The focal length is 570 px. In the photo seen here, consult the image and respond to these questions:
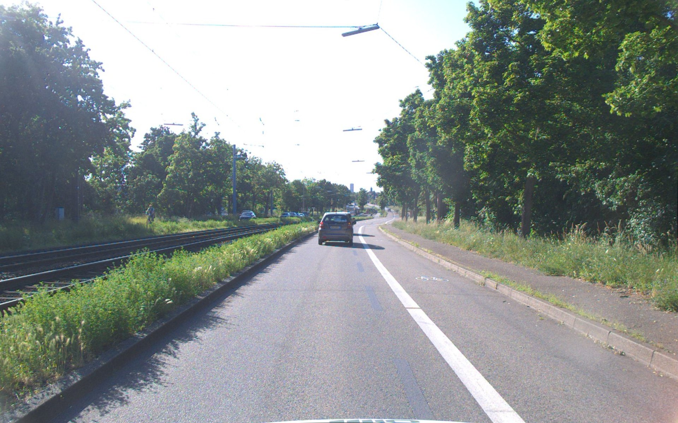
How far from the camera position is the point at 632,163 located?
18746mm

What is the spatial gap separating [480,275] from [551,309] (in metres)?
4.69

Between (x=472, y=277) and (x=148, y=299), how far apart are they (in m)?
9.24

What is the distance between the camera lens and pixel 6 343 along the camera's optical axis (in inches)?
178

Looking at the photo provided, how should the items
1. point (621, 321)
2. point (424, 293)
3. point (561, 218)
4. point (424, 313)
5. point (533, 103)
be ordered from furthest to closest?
point (561, 218), point (533, 103), point (424, 293), point (424, 313), point (621, 321)

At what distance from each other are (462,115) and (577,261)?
7.76 meters

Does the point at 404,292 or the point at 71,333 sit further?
the point at 404,292

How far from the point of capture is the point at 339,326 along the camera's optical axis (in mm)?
7506

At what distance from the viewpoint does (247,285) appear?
1157 centimetres

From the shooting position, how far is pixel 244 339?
6.74 m

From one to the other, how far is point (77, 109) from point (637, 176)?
86.1 ft

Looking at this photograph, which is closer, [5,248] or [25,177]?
[5,248]

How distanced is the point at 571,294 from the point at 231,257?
6994 millimetres

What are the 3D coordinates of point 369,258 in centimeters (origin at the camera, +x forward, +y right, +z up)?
(1904, 84, -162)

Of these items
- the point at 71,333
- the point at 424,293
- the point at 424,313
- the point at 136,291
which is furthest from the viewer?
the point at 424,293

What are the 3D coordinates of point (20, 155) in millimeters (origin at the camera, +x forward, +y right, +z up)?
(28011, -15906, 2460)

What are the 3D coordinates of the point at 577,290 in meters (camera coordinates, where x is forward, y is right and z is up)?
(10.68, 4.36, -1.47)

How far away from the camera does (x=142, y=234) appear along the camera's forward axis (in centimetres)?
2886

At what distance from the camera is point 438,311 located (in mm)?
8969

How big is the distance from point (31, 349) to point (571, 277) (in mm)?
11009

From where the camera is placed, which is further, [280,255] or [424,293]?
[280,255]

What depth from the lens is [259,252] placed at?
1699 centimetres

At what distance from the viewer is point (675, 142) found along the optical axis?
16.5 m
